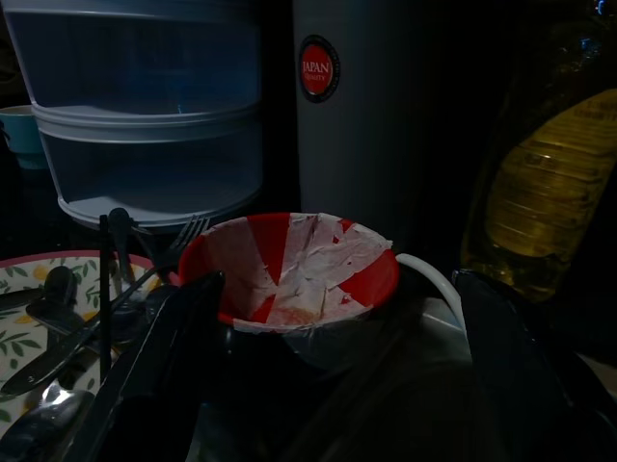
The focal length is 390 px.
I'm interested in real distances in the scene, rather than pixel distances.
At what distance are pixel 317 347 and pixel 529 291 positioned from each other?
21.1 centimetres

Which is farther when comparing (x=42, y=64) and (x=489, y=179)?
(x=42, y=64)

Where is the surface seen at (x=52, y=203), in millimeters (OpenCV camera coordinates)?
(-298, -22, 448)

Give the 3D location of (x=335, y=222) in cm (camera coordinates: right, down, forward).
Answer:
(1.8, 0.0, 27.1)

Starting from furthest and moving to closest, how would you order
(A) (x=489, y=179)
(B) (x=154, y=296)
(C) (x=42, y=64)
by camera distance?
(C) (x=42, y=64)
(A) (x=489, y=179)
(B) (x=154, y=296)

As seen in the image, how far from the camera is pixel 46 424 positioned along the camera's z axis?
0.19m

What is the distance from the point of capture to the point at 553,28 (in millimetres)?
245

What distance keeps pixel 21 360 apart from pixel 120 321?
5.5 centimetres

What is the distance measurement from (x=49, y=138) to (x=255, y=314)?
0.901 feet

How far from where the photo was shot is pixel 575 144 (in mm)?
266

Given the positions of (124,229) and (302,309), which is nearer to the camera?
(302,309)

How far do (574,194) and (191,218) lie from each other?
12.45 inches

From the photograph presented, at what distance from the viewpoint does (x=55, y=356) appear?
0.22m

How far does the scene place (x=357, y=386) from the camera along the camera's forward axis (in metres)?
0.25

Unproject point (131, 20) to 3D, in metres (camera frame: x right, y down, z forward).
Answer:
(-0.138, -0.156, 0.300)

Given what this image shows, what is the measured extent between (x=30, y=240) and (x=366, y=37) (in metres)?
0.36

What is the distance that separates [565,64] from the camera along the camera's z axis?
0.25 m

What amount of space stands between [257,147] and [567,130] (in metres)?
0.29

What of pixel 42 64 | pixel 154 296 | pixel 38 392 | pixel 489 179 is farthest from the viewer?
pixel 42 64

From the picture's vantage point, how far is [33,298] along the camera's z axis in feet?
0.89

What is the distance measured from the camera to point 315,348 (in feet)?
0.60

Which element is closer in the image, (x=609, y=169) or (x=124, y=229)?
(x=609, y=169)

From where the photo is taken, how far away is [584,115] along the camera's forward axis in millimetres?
258
